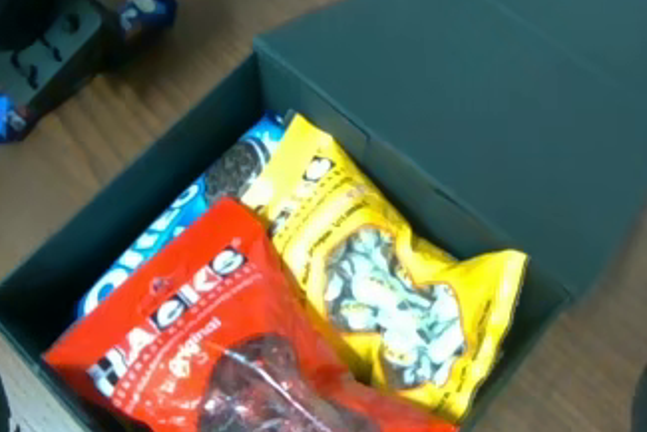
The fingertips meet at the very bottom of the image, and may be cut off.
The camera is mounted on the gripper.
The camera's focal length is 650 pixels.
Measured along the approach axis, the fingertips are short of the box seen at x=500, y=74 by 29cm.
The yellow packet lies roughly 22cm from the fingertips.
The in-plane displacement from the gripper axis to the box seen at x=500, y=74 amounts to 11cm right and 3cm down.
